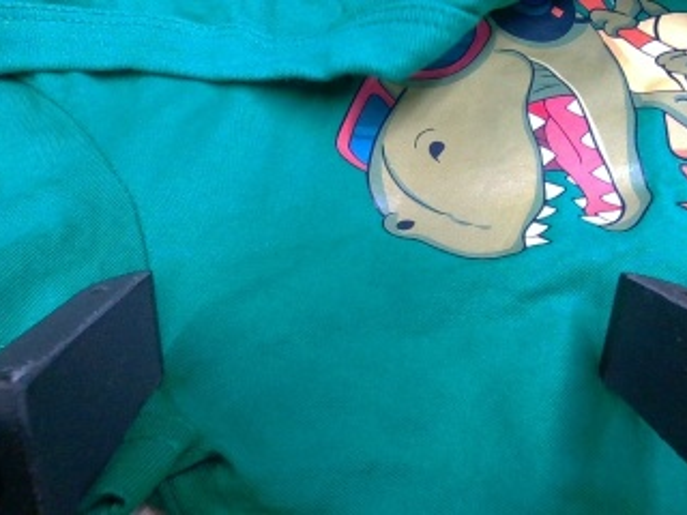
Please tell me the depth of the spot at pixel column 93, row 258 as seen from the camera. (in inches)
I'd say 3.9 inches.
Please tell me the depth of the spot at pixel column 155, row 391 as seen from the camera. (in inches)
I'd say 3.5 inches.
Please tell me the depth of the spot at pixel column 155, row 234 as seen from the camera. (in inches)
I'd say 4.2 inches.
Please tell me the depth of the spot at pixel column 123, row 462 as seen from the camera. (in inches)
I'd say 3.0 inches.
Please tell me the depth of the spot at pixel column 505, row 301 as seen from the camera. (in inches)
I'd say 4.0 inches.
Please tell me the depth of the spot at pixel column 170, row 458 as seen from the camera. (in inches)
I'd say 3.3 inches.
